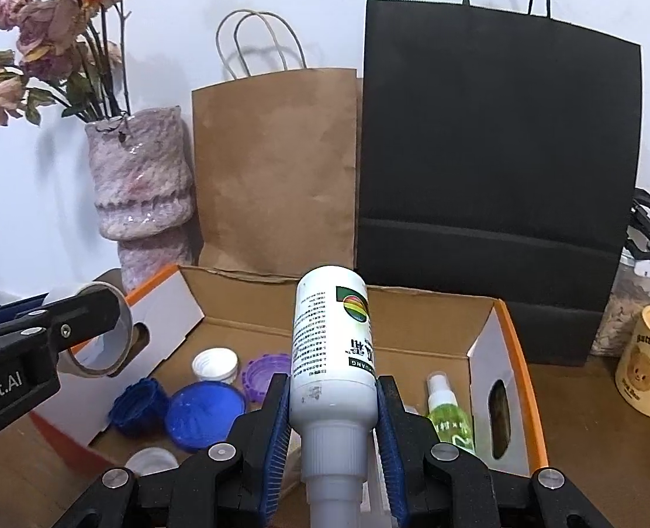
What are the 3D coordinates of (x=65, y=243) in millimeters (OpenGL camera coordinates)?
(-523, 52, -586)

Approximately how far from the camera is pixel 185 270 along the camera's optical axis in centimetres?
35.9

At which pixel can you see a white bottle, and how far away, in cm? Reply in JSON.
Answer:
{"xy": [332, 355], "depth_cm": 10.5}

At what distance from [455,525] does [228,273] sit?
1.067 feet

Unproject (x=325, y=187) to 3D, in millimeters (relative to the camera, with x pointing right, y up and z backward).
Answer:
(1, 75, -348)

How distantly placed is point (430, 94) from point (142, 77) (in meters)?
0.396

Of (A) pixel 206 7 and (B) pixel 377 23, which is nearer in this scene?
(B) pixel 377 23

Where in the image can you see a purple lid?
[266, 370]

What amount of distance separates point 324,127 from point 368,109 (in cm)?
6.9

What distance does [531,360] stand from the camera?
11.99 inches

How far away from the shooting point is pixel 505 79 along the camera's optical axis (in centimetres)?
23.3

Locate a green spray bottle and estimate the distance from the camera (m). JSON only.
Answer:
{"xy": [448, 413], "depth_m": 0.219}

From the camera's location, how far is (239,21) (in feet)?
1.158

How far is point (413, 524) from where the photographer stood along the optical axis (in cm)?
5.7

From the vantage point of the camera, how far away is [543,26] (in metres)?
0.204

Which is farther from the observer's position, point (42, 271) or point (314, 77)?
point (42, 271)

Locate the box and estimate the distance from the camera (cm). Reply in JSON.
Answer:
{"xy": [508, 360], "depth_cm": 22.5}

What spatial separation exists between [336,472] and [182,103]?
1.540 ft

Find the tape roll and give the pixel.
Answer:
(102, 341)

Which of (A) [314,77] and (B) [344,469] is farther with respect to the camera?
(A) [314,77]

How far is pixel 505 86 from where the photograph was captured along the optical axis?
235mm

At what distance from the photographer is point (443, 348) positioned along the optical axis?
317mm
